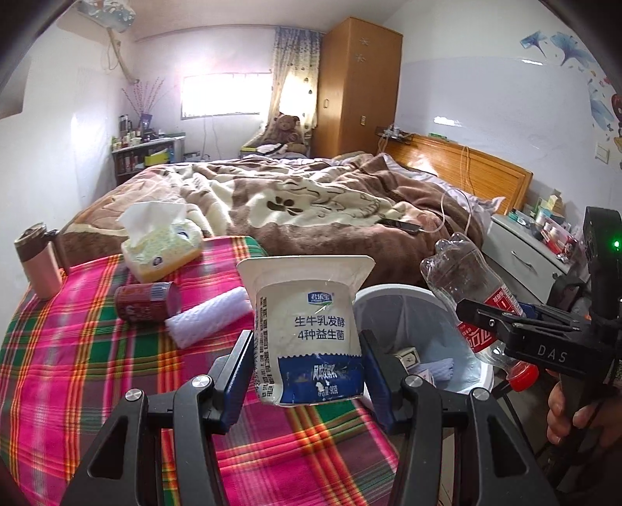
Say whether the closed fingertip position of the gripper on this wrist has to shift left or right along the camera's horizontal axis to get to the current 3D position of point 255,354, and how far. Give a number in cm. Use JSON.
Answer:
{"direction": "left", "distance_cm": 2.1}

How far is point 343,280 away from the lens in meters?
0.101

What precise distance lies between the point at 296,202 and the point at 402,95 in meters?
1.828

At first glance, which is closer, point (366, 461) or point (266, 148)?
point (366, 461)

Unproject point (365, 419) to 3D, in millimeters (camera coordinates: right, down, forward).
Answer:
(55, 142, 198)

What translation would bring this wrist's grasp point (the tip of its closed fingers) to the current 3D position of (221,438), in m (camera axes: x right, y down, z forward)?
(-0.078, 0.113, 0.037)

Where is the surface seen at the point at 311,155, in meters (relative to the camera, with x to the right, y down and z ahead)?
(0.029, -1.329, 2.481)

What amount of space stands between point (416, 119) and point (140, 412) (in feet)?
7.326

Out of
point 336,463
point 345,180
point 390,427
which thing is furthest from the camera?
point 345,180

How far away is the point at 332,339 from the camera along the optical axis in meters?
0.087

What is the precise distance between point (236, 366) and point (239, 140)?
9.036 ft

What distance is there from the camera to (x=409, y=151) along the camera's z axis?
160.2 centimetres

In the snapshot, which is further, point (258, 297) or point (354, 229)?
point (354, 229)

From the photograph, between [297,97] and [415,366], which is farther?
[297,97]

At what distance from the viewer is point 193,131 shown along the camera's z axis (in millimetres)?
2040

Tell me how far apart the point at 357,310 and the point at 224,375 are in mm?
299

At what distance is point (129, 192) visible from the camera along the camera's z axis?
30.24 inches

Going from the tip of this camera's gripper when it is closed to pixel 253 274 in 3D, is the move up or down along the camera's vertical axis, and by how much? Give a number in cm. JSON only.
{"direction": "up", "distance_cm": 3.4}

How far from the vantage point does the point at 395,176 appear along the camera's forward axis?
121.6cm

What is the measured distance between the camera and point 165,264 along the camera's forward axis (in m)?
0.329

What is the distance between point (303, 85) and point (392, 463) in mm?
2875

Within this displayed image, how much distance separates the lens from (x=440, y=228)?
27.40 inches

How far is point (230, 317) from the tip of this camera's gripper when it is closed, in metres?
0.175

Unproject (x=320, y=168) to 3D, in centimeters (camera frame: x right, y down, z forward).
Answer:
(8.2, -72.1, 153.2)

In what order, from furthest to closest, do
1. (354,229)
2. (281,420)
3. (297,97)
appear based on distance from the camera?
(297,97) > (354,229) > (281,420)

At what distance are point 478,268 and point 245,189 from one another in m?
0.823

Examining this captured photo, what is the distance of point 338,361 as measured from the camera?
0.084 metres
